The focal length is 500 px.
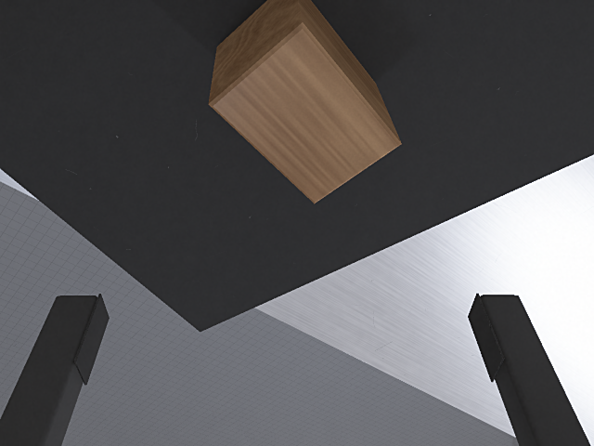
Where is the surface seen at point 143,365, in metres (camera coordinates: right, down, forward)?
(-0.568, 0.527, 1.839)

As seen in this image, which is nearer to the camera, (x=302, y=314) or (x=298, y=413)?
(x=302, y=314)

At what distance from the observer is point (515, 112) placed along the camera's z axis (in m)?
0.28

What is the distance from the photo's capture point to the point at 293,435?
2256 millimetres

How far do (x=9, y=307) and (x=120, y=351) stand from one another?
392 millimetres

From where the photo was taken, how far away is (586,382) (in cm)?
47.3

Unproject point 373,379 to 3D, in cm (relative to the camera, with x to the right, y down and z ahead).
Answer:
(30.8, 63.0, 200.1)

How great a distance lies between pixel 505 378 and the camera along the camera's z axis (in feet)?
0.40

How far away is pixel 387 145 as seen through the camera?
0.21 meters

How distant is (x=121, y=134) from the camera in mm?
271

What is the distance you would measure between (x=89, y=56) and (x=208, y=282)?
0.17 m

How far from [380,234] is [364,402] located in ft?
6.39

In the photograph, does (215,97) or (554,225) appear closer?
(215,97)

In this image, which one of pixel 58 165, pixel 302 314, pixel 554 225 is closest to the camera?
pixel 58 165

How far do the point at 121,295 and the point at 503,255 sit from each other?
143.8 centimetres

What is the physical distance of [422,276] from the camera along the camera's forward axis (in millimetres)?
361

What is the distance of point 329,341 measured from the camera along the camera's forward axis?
0.41 m

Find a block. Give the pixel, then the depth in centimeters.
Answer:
(301,97), 19.5 centimeters
